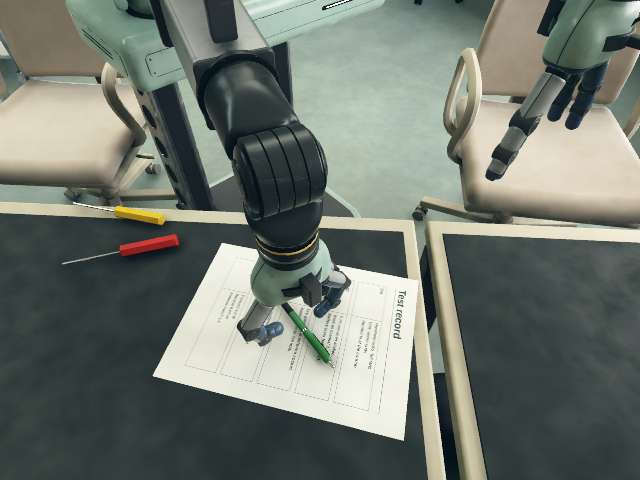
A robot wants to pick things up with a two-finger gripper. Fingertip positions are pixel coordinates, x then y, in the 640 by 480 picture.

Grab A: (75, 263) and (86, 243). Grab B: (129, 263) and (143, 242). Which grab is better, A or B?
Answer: B

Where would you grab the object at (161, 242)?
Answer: [[127, 240], [128, 268]]

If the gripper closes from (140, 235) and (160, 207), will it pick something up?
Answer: Yes

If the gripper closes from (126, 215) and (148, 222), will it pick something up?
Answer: No

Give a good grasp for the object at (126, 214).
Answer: [[132, 229], [142, 209]]

